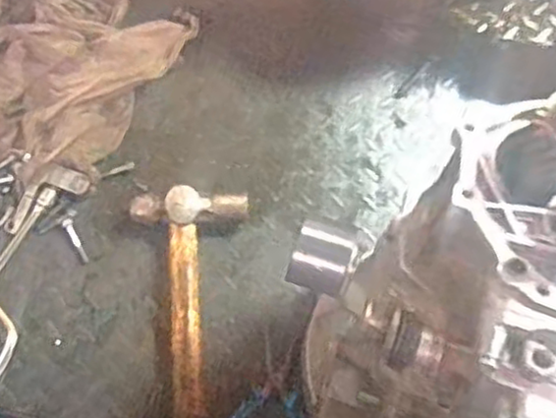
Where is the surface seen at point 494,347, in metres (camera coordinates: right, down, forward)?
(0.128, 0.085, 0.472)

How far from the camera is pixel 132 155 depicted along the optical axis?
84.2cm

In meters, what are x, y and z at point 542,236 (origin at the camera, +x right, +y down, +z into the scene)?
(0.164, 0.017, 0.498)

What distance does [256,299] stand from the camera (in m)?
0.821

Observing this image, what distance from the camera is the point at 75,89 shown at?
0.812 metres

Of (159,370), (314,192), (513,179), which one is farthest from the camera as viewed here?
(314,192)

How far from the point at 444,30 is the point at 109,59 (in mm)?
419

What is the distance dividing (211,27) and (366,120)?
0.223 metres

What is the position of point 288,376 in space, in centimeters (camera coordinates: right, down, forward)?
(0.8, 18.3, 79.7)

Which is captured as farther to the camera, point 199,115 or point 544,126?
point 199,115

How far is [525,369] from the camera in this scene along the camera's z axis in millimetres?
474

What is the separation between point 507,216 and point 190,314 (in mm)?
384

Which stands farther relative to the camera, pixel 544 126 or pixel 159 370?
pixel 159 370

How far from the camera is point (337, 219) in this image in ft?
2.890

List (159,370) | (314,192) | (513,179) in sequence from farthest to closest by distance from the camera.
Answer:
(314,192) → (159,370) → (513,179)

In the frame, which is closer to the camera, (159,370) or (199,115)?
(159,370)

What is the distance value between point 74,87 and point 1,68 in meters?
0.087

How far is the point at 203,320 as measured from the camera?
2.588ft

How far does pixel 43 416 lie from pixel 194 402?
0.541 ft

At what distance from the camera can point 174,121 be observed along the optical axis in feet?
2.873

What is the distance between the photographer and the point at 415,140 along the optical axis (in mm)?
912

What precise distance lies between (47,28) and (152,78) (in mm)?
138

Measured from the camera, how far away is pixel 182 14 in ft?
2.883
